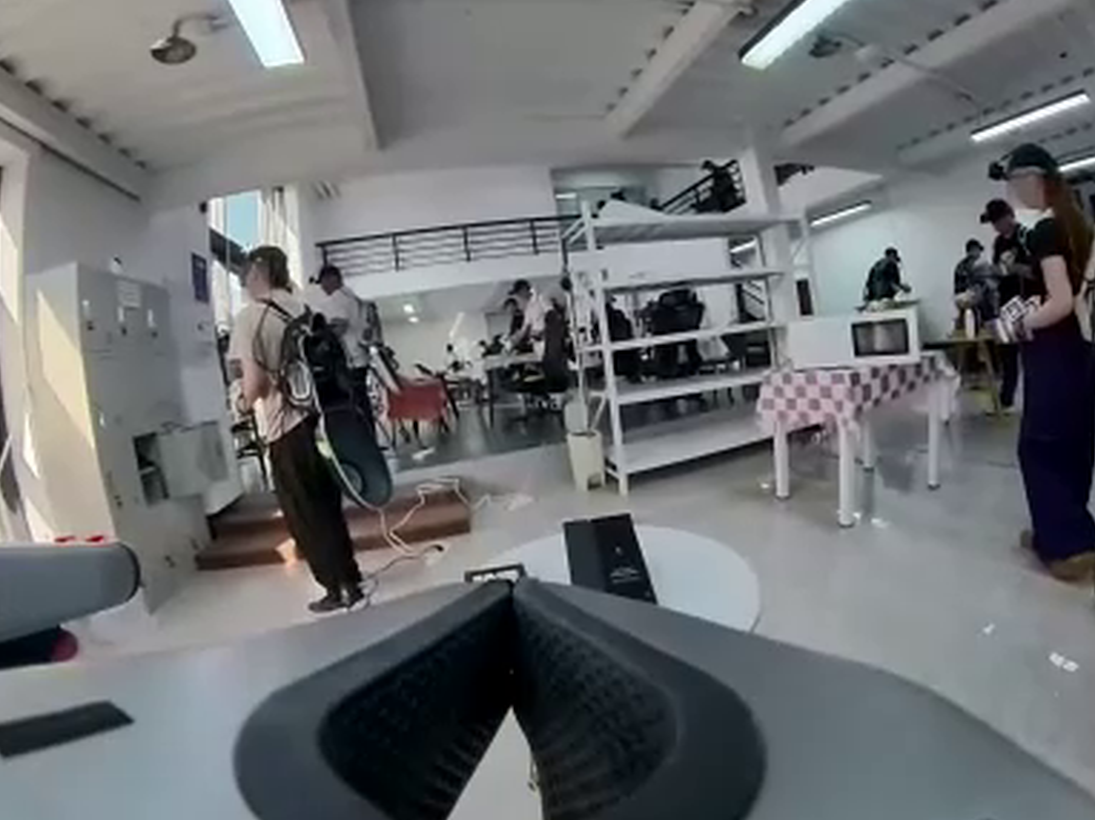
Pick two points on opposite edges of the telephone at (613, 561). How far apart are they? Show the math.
True size ≈ 11.9 cm
Endpoints: (567, 568), (644, 557)
Apparent size = √((644 − 567)² + (568 − 557)²) = 78 px
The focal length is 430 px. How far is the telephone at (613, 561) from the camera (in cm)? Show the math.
Distance = focal length × true size / apparent size = 430 × 11.9 / 78 = 65.6 cm
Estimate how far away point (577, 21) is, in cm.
204.0
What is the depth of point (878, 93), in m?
2.388
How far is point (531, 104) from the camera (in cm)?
292.8
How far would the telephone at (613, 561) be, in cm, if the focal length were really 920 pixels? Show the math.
Distance = focal length × true size / apparent size = 920 × 11.9 / 78 = 140.4 cm
